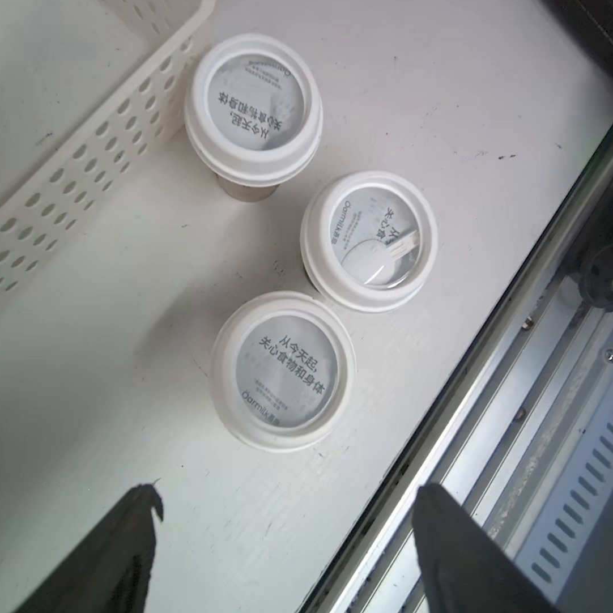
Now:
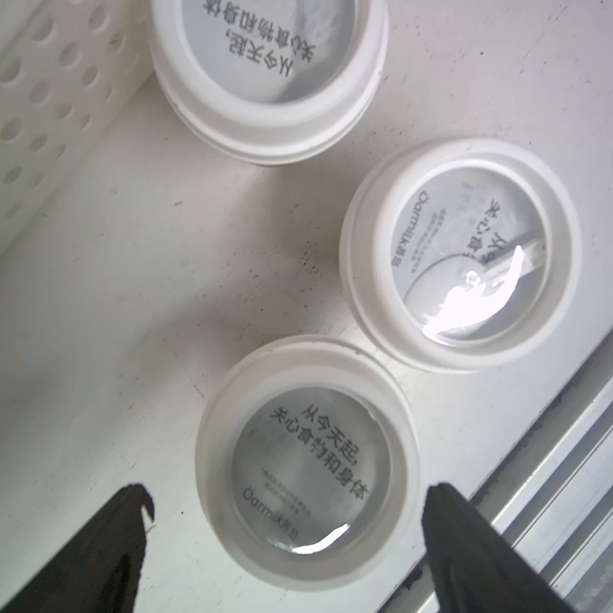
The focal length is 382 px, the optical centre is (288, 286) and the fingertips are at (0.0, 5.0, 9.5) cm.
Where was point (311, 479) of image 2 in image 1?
[287, 384]
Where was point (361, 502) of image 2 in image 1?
[320, 396]
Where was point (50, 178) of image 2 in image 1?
[96, 204]
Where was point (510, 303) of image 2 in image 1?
[402, 265]
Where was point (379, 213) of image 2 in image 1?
[322, 211]
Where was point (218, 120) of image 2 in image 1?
[226, 157]
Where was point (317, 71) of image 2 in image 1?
[283, 135]
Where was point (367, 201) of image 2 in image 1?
[315, 206]
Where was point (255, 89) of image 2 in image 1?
[247, 144]
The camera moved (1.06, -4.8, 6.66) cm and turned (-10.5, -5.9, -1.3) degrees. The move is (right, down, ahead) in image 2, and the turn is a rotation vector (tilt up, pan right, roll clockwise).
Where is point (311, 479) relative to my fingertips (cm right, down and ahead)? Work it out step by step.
Same point in image 1: (287, 384)
Lens distortion: small
Corrected for the turn = (287, 384) rotated by (10.5, 5.9, 1.3) degrees = (325, 313)
Disparity in y = 313 − 479 = -166 px
Pixels from centre = 313 − 286 = 27 px
Depth = (focal length × move down − pixels from centre × move ahead) ÷ disparity = (382 × (-4.8) − 27 × 6.66) ÷ (-166) = (-1833.6 − 179.82) ÷ (-166) = -2013.42 ÷ (-166) = 12.1 cm
Right of the camera ≈ 0.7 cm
Down from the camera ≈ 5.7 cm
Offset = (right, down, depth) − fingertips = (0.7, 5.7, 12.1) − (0.0, 5.0, 9.5) = (0.7, 0.7, 2.6) cm
Between the fingers? no
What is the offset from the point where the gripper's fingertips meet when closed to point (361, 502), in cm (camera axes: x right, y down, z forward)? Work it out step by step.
Same point in image 1: (320, 396)
Lens distortion: small
Corrected for the turn = (320, 396) rotated by (10.5, 5.9, 1.3) degrees = (357, 325)
Disparity in y = 325 − 502 = -177 px
Pixels from centre = 325 − 286 = 39 px
Depth = (focal length × move down − pixels from centre × move ahead) ÷ disparity = (382 × (-4.8) − 39 × 6.66) ÷ (-177) = (-1833.6 − 259.74) ÷ (-177) = -2093.34 ÷ (-177) = 11.8 cm
Right of the camera ≈ 2.3 cm
Down from the camera ≈ 6.3 cm
Offset = (right, down, depth) − fingertips = (2.3, 6.3, 11.8) − (0.0, 5.0, 9.5) = (2.3, 1.3, 2.3) cm
Between the fingers? no
